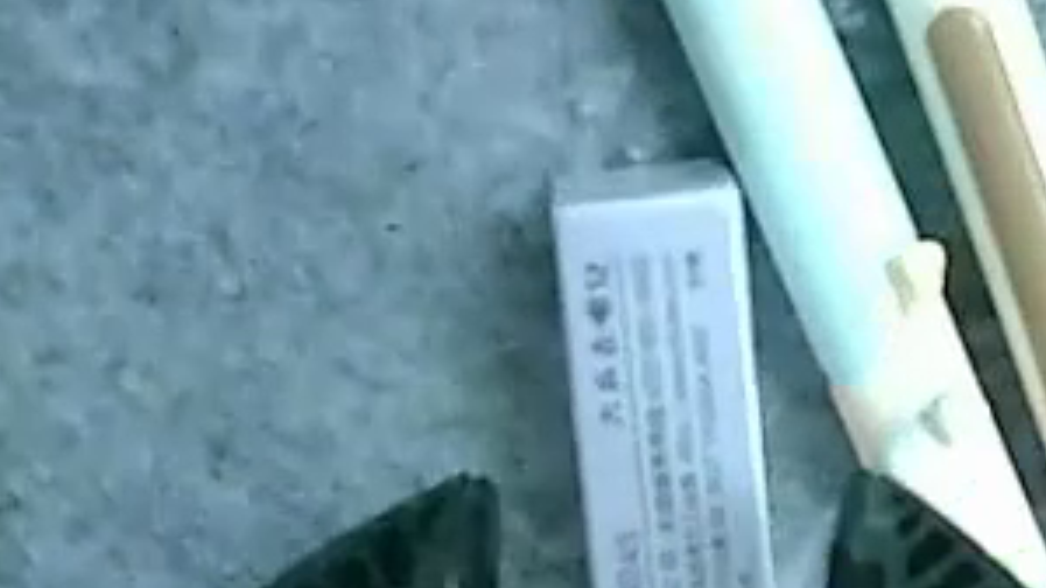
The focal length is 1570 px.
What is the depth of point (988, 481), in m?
0.135
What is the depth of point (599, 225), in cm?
12.9
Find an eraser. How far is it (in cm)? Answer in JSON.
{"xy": [659, 393], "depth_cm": 13.2}
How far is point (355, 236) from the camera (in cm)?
14.5
